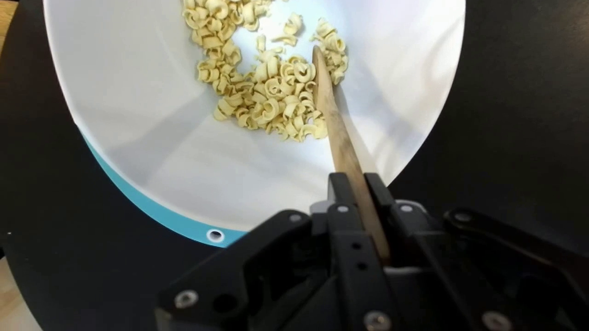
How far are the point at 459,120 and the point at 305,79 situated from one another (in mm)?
200

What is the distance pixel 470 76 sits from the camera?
15.44 inches

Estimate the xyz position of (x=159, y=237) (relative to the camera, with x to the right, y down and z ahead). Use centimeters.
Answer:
(-19.1, 10.0, 47.0)

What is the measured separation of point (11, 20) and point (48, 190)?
0.205m

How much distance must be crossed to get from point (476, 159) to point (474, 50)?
134mm

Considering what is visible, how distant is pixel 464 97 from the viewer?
1.317 ft

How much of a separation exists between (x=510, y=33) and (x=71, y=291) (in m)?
0.676

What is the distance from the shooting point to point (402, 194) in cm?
44.5

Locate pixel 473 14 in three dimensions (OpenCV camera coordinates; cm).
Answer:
(19.2, -16.6, 36.7)

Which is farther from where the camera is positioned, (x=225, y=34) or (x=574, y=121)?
(x=574, y=121)

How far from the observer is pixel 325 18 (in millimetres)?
346

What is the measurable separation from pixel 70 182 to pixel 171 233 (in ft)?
0.472

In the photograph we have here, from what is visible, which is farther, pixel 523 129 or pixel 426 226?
pixel 523 129

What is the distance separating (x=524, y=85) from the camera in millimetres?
397

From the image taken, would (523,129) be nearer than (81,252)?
Yes

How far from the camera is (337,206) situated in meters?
0.132

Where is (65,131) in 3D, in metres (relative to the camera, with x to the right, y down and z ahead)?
(-0.283, -0.043, 0.414)

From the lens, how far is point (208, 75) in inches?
14.38

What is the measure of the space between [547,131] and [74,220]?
624 mm

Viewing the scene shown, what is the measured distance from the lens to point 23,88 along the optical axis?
15.53 inches

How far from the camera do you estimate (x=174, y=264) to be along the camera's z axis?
48.6 centimetres

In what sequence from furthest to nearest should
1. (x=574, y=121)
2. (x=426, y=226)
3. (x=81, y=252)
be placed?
(x=81, y=252), (x=574, y=121), (x=426, y=226)

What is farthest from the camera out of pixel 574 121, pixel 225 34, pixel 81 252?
pixel 81 252
